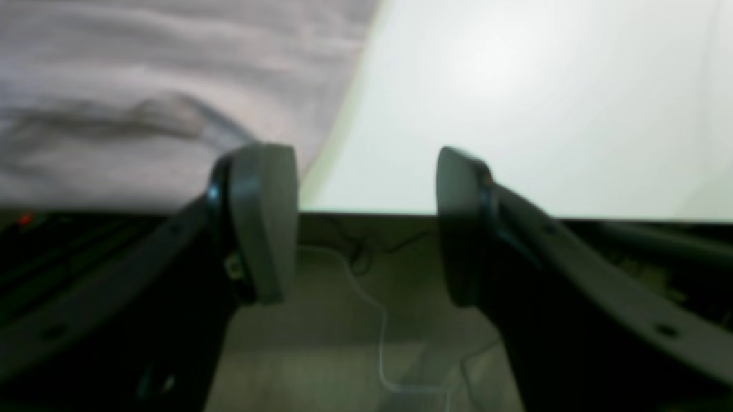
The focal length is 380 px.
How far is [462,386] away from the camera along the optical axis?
1156 mm

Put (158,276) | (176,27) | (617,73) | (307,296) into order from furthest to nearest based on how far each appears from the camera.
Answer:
1. (307,296)
2. (617,73)
3. (176,27)
4. (158,276)

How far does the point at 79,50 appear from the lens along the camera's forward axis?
14.9cm

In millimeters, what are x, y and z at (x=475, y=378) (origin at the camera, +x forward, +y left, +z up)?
(1163, -334, -528)

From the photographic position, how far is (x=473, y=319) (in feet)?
3.70

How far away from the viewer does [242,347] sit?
974 mm

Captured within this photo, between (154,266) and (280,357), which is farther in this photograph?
(280,357)

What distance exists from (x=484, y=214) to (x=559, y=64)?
0.521 feet

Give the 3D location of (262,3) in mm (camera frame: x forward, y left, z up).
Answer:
(162, 45, 88)

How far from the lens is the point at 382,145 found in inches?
7.28

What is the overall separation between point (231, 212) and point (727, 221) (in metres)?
0.32

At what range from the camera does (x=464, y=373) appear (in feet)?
3.77

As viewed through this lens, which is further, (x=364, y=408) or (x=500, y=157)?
(x=364, y=408)

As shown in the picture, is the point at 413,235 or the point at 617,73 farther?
the point at 413,235

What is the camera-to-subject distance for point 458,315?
111.3 centimetres

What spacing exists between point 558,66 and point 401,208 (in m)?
0.11

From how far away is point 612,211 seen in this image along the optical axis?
8.76 inches

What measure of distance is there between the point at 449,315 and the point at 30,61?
1.10 metres

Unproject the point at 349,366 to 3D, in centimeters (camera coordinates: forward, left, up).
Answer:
(105.6, 4.7, -44.5)

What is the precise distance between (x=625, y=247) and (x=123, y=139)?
0.26 m

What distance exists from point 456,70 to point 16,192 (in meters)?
0.20

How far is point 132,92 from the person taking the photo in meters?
0.16

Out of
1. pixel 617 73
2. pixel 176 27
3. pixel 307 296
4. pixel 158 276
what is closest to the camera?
pixel 158 276
